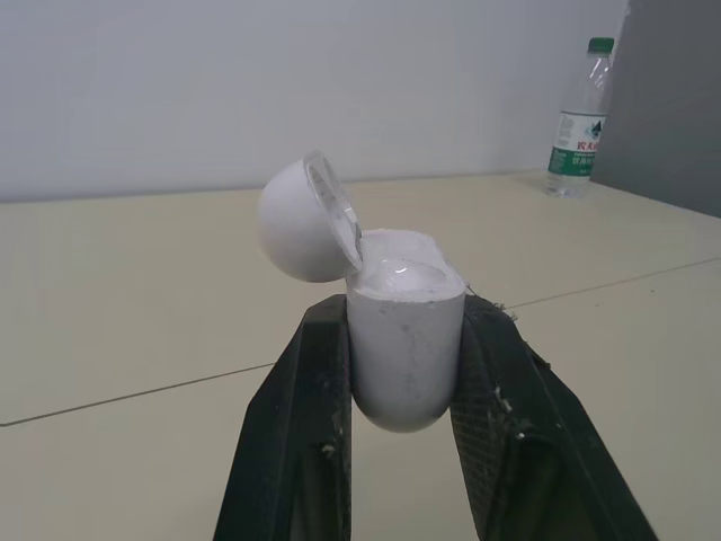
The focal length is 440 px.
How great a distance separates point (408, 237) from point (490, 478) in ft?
0.14

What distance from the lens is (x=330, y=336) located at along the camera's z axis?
0.07m

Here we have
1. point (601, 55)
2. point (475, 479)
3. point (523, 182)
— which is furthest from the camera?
point (523, 182)

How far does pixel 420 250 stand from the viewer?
8.2 centimetres

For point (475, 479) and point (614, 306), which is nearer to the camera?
point (475, 479)

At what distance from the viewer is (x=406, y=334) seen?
0.07 meters

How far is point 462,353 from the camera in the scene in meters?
0.08

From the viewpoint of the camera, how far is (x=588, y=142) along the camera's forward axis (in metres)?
0.67

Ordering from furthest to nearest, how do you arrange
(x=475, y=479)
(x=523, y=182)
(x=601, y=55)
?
(x=523, y=182) > (x=601, y=55) > (x=475, y=479)

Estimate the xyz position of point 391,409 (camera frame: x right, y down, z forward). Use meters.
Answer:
(0.005, 0.024, 0.077)

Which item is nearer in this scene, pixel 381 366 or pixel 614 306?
pixel 381 366

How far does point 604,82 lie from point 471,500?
733 millimetres

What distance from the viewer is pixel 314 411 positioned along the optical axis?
62 mm

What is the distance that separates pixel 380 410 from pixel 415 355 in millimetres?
13

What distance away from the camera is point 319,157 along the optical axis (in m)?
0.08

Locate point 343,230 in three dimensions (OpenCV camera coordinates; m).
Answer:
(-0.003, -0.007, 0.077)

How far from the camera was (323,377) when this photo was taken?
0.215 ft

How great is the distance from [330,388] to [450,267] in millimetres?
31

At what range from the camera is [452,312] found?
73mm

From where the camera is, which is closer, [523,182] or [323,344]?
[323,344]

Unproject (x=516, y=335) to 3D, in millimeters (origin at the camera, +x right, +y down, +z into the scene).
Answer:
(26, 11, 73)

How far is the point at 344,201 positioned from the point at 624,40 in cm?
99.4
